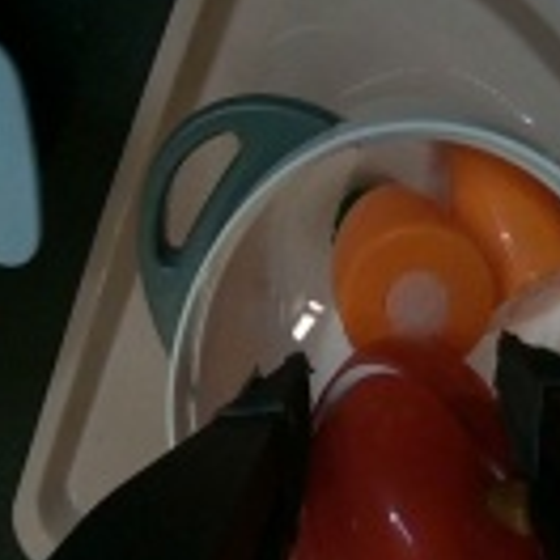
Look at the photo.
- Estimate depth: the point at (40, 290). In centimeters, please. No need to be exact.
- 22 centimeters
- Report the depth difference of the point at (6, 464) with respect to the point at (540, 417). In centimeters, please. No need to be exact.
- 13 centimeters
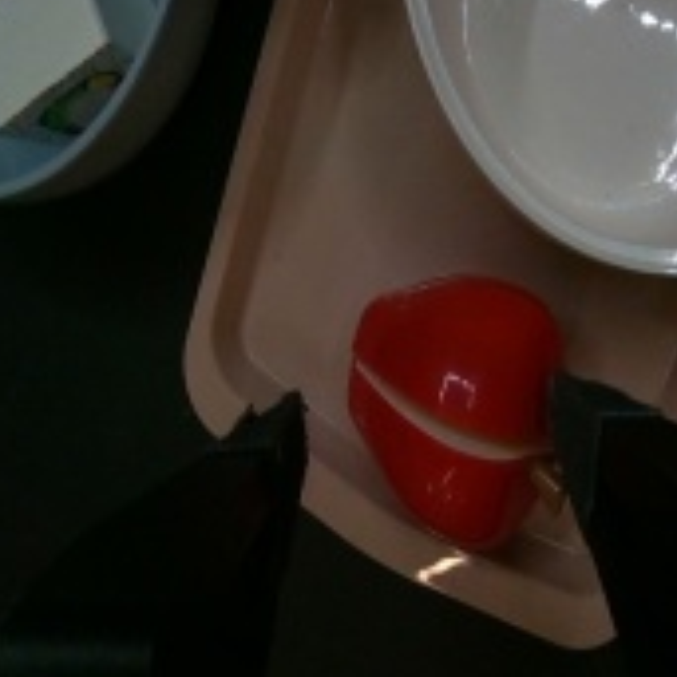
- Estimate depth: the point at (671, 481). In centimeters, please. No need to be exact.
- 9 centimeters
